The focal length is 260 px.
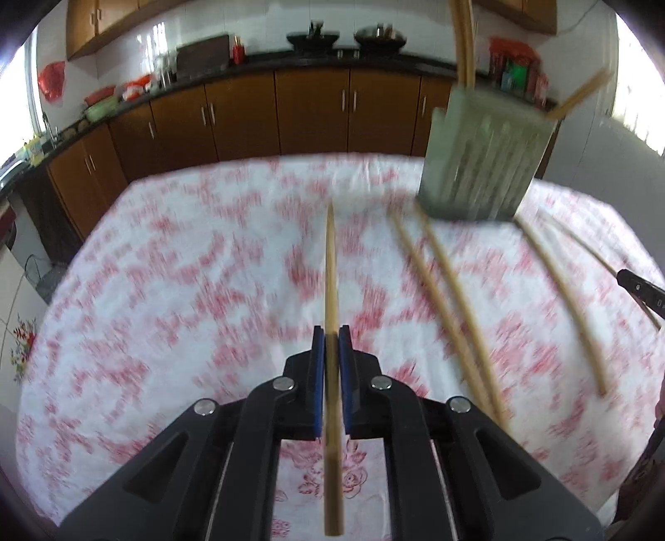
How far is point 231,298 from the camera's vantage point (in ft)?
0.602

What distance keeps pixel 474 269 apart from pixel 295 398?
199 mm

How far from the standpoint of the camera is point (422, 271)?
0.202 m

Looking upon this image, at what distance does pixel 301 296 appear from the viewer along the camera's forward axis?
18.6 cm

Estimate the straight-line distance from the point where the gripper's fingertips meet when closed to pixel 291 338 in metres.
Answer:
0.042

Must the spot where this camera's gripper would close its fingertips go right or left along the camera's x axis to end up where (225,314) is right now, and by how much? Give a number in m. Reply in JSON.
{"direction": "left", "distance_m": 0.076}

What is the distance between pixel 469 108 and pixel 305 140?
4.183ft

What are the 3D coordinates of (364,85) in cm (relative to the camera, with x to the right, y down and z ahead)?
(16.9, -93.7, 103.2)

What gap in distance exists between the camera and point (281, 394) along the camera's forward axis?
6.9 centimetres

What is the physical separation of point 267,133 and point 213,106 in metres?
0.354

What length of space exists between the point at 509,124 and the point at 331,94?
1195mm

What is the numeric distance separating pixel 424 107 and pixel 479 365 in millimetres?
1415

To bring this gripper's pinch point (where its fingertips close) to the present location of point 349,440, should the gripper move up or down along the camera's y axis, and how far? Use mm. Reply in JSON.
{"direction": "down", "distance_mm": 59}

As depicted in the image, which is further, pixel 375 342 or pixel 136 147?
pixel 136 147

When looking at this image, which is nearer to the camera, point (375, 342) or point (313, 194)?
point (375, 342)

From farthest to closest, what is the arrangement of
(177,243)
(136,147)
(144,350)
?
(136,147), (177,243), (144,350)

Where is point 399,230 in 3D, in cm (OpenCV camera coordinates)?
(6.5, -4.0, 23.8)

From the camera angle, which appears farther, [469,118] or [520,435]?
[469,118]

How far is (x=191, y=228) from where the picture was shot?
0.789 feet

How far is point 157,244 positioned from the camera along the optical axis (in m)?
0.225

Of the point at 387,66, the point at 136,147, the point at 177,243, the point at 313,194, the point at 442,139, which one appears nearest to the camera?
the point at 442,139

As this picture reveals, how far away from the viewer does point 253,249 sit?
21.8 centimetres

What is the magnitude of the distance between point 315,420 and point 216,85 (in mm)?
1463

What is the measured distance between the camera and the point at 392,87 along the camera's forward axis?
1.035 meters

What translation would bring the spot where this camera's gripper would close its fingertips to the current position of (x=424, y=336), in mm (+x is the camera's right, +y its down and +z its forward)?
(64, 10, 34)

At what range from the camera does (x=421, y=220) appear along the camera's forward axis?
25.0 centimetres

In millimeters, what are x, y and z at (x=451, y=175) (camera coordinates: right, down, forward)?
(114, -91, 211)
